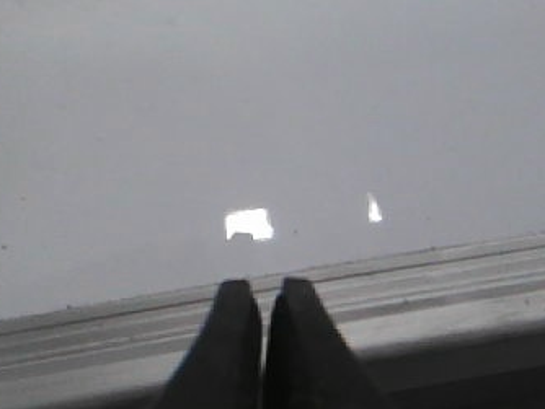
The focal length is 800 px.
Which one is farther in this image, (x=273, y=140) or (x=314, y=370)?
(x=273, y=140)

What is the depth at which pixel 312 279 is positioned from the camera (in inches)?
7.50

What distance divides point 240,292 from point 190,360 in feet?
0.062

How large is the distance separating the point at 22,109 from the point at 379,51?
9.0 centimetres

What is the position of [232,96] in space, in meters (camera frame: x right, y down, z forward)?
(-0.010, -0.027, 0.199)

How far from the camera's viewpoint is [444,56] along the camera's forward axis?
0.672ft

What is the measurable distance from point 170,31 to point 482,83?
0.082m

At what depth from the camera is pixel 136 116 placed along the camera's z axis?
19.4 centimetres

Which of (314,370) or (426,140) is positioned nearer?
(314,370)

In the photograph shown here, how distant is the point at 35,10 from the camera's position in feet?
0.643

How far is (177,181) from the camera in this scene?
0.629ft

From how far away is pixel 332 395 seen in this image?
0.084 m

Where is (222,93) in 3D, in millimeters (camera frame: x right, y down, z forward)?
(-12, -28, 199)

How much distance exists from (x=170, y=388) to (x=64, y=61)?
0.128 m

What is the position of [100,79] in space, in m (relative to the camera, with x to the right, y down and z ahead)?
(-0.042, -0.031, 0.195)

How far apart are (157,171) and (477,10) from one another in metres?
0.096

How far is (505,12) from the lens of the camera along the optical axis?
0.703ft

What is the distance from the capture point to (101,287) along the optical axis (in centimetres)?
18.3

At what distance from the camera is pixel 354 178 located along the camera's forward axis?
198 millimetres

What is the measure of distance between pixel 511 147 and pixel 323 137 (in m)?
0.048

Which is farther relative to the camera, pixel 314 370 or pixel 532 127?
pixel 532 127
